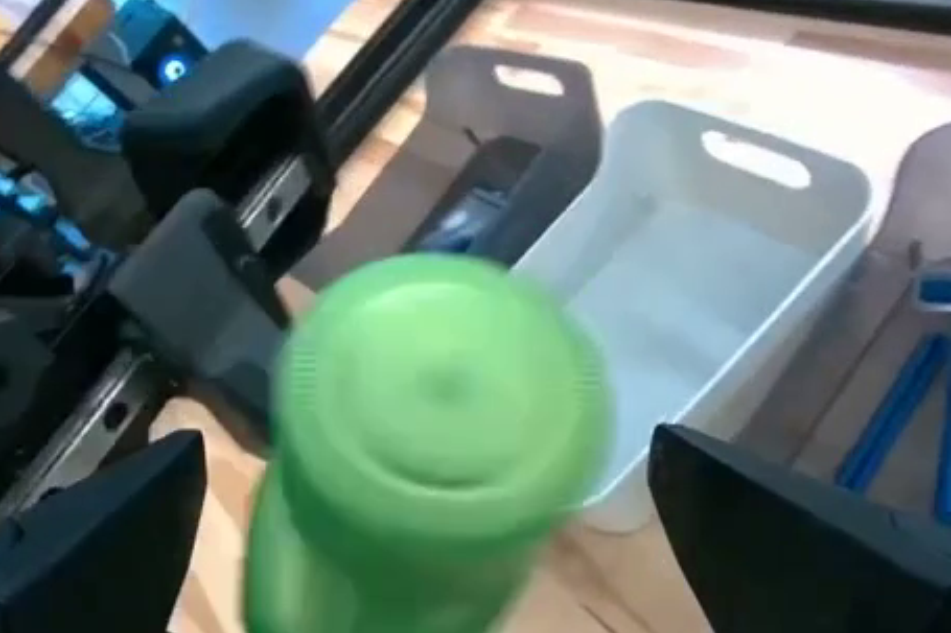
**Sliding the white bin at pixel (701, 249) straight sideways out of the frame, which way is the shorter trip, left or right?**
Right.

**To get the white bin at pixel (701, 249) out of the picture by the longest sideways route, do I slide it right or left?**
Left.

